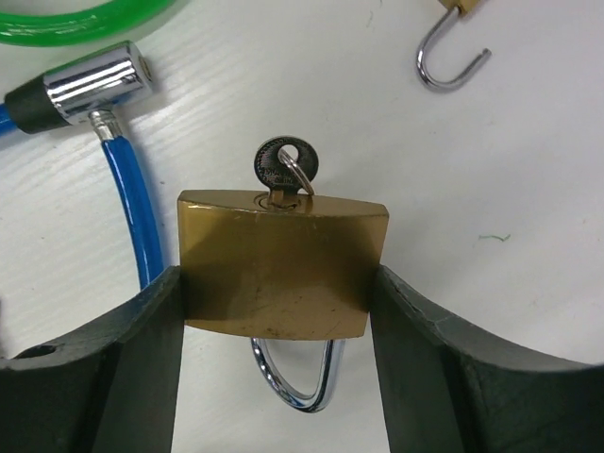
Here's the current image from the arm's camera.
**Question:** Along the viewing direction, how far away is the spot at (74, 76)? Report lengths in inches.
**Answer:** 6.6 inches.

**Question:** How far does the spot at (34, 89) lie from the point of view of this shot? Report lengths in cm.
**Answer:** Maybe 16.6 centimetres.

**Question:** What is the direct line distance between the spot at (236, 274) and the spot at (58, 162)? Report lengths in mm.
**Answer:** Estimated: 123 millimetres.

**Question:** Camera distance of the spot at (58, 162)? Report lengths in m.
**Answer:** Looks like 0.191 metres.

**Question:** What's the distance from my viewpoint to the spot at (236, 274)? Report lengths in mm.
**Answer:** I'd say 131 millimetres.

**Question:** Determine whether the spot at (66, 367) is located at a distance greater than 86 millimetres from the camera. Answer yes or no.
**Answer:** no

